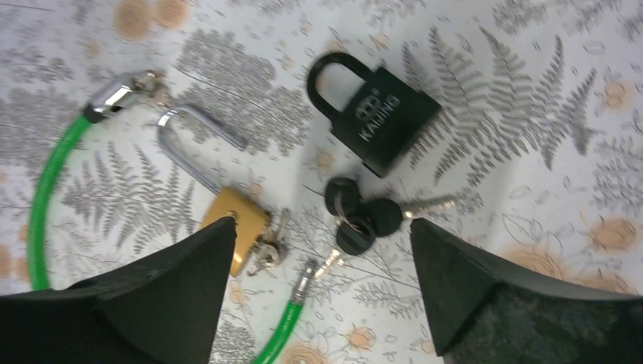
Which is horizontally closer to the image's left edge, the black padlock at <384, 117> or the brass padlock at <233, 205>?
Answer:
The brass padlock
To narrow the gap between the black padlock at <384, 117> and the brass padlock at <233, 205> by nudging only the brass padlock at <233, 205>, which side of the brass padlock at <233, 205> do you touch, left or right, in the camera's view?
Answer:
Left
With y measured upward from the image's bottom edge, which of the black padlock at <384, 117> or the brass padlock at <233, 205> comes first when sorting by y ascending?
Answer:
The brass padlock
